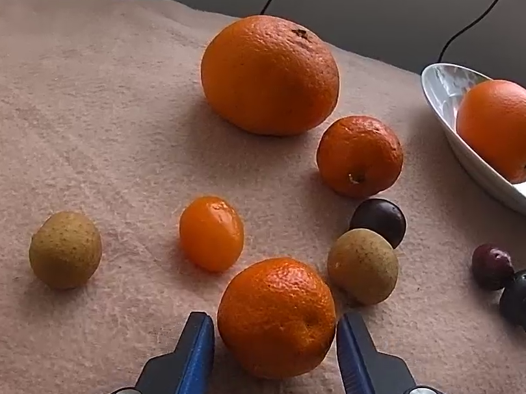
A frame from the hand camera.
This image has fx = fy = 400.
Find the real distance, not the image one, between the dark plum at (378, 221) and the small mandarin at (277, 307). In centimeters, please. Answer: approximately 7.8 cm
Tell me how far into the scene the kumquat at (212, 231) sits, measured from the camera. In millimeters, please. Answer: approximately 139 mm
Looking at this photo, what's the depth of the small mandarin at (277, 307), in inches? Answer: approximately 4.2 in
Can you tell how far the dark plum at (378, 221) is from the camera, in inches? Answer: approximately 6.6 in
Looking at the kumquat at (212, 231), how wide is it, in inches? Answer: approximately 0.9 in
